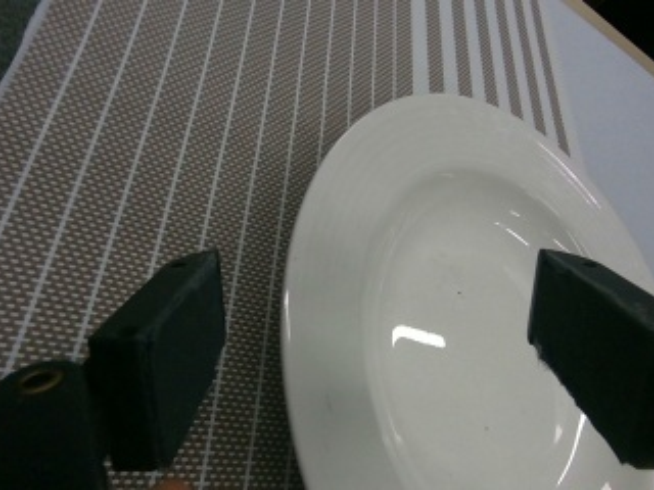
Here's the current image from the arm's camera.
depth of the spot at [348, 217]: 0.137 m
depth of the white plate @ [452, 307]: 0.181 m
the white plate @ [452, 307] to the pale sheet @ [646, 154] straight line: 0.311 m
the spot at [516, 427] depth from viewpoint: 0.177 m
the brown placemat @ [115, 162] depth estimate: 0.138 m
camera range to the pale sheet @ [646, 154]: 0.369 m
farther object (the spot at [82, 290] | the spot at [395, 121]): The spot at [395, 121]
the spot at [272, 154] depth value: 0.170 m
